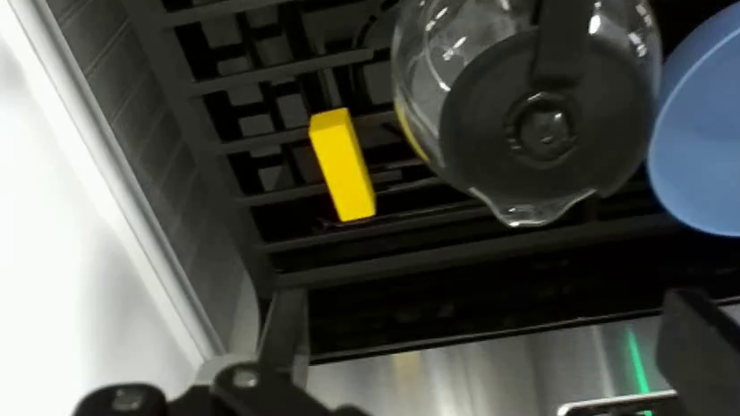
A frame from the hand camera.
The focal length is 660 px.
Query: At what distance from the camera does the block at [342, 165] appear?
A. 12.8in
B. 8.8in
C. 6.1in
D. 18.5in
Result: D. 18.5in
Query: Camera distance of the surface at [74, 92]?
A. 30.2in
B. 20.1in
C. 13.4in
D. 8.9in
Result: B. 20.1in
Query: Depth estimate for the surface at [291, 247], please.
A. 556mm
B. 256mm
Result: A. 556mm
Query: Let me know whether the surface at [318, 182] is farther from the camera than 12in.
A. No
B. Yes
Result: B. Yes
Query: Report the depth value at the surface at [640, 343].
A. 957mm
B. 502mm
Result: B. 502mm
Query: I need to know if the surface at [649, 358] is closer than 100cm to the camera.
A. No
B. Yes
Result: B. Yes
